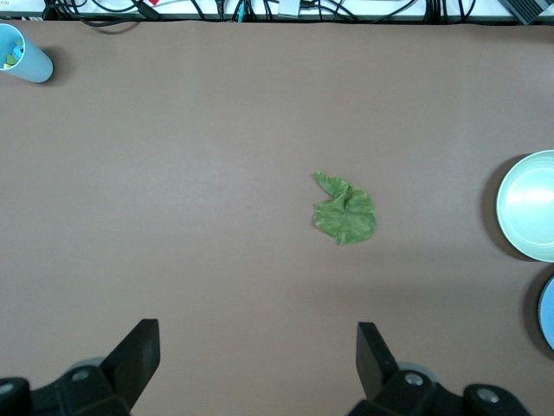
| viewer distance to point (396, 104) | 62 centimeters. |
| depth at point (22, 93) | 64 centimeters. |
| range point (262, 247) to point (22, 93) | 55 centimeters. |
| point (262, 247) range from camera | 63 centimeters. |
